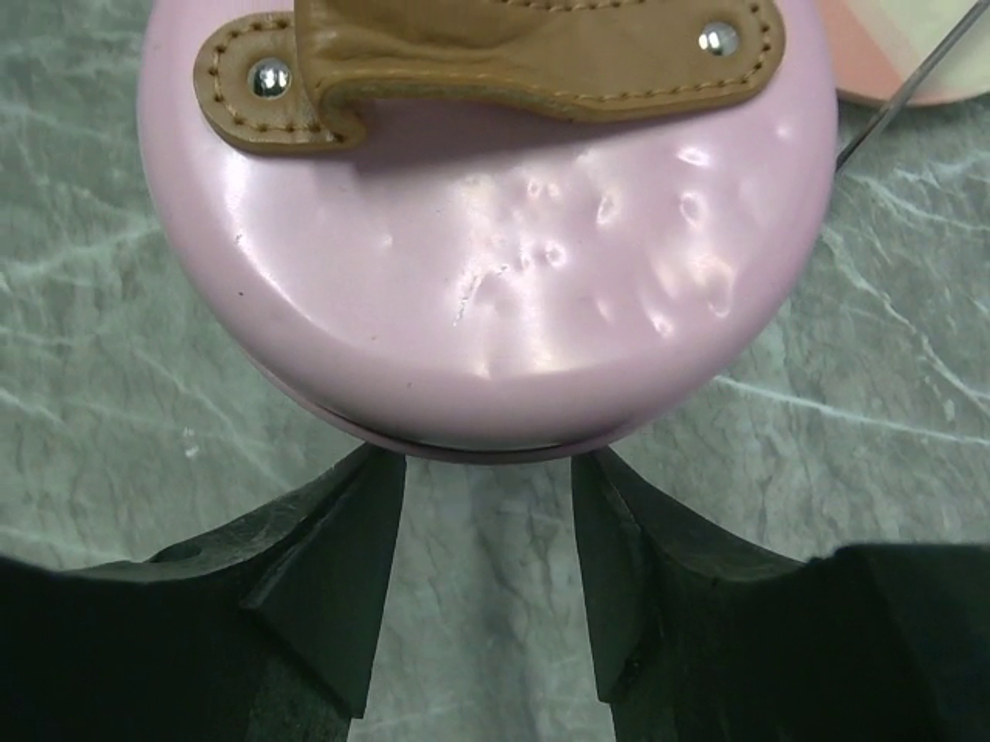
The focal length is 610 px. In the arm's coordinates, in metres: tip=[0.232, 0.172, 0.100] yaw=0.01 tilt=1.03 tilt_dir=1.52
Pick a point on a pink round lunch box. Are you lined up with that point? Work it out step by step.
Pink round lunch box: pixel (489, 285)
Where the gripper would land if lowered straight down: (484, 443)
Error right in the picture ≈ -0.003 m
Error up in the picture ≈ 0.018 m
Picture right, in the arm's axes = (cos(yaw), sin(yaw)) = (cos(0.01), sin(0.01)) = (1.000, 0.010)
Picture up, in the arm's axes = (-sin(yaw), cos(yaw)) = (-0.010, 1.000)
Move = error right × picture right + error up × picture up = -0.003 × (1.000, 0.010) + 0.018 × (-0.010, 1.000) = (-0.003, 0.018) m
New position = tip + move = (0.232, 0.172) + (-0.003, 0.018) = (0.229, 0.190) m
Length of the move = √((-0.003)² + 0.018²) = 0.018 m
Lined up (within 0.02 m)? 0.018 < 0.02, so yes
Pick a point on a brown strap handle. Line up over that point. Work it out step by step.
Brown strap handle: pixel (576, 61)
Where the gripper would land if lowered straight down: (484, 443)
Error right in the picture ≈ 0.008 m
Error up in the picture ≈ 0.049 m
Picture right, in the arm's axes = (cos(yaw), sin(yaw)) = (cos(0.01), sin(0.01)) = (1.000, 0.010)
Picture up, in the arm's axes = (-sin(yaw), cos(yaw)) = (-0.010, 1.000)
Move = error right × picture right + error up × picture up = 0.008 × (1.000, 0.010) + 0.049 × (-0.010, 1.000) = (0.008, 0.049) m
New position = tip + move = (0.232, 0.172) + (0.008, 0.049) = (0.240, 0.221) m
Length of the move = √(0.008² + 0.049²) = 0.050 m
Already lined up (within 0.02 m)? 0.050 ≥ 0.02, so no
